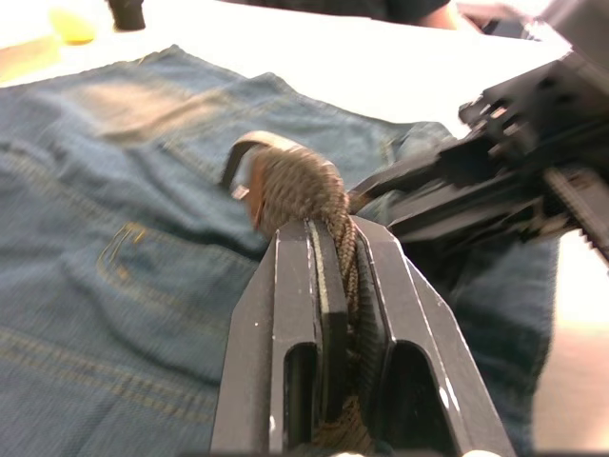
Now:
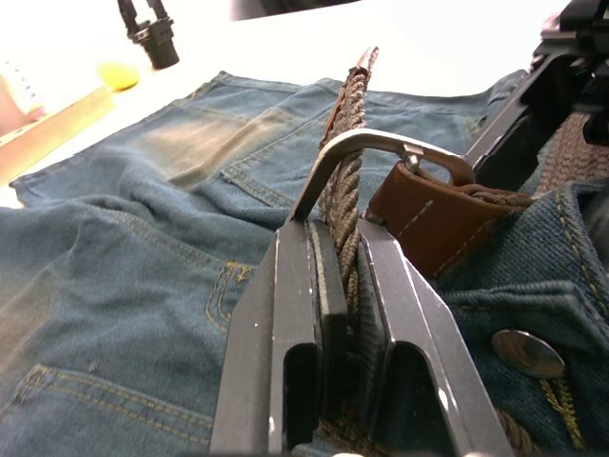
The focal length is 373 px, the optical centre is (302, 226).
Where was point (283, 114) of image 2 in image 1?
[225, 97]
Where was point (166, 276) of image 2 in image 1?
[69, 230]
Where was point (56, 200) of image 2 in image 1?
out of view
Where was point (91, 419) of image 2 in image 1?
out of view
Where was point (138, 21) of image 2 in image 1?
out of view
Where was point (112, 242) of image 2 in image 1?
[14, 186]
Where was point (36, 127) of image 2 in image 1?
out of view
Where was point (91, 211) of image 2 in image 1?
out of view
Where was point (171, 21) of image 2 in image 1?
out of view
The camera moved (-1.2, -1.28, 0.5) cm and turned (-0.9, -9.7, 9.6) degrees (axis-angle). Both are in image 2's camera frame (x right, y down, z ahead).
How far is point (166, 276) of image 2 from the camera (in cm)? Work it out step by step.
Match in image 1: (69, 230)
Lens distortion: small
With the camera's turn undone = (69, 230) rotated by (0.9, 9.7, -9.6) degrees = (152, 255)
Shift in y = 255 - 276 = -21 px
Pixels from centre = 255 - 226 = 29 px
Depth = (focal length · move down - pixels from centre · move ahead) / shift = (373 · (-1.28) - 29 · 0.5) / (-21) = (-477.44 - 14.5) / (-21) = -491.94 / (-21) = 23.4 cm
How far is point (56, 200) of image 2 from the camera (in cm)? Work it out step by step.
Match in image 1: out of view, so can't triangulate
Estimated depth ≈ 32.6 cm
